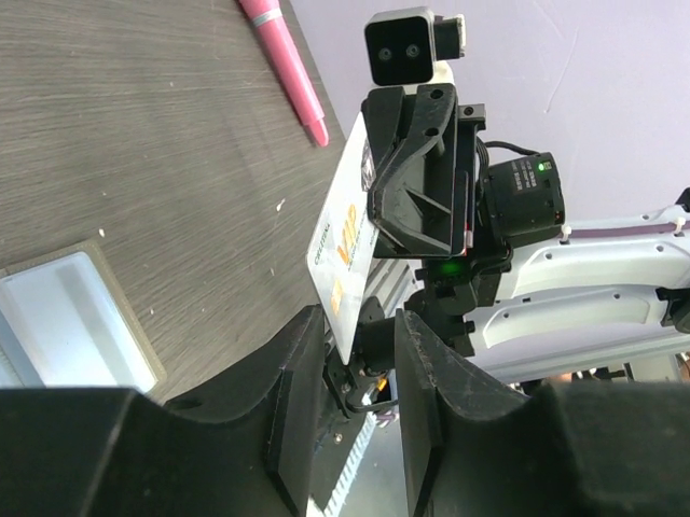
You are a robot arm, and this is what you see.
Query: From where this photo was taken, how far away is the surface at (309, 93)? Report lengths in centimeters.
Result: 61.3 cm or so.
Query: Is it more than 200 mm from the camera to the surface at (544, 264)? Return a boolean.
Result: True
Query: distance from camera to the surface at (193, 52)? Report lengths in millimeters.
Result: Roughly 462 mm from the viewpoint.
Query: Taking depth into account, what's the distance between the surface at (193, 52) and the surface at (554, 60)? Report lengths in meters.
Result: Somewhere around 0.509 m.
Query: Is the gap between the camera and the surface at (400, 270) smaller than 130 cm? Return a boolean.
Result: True
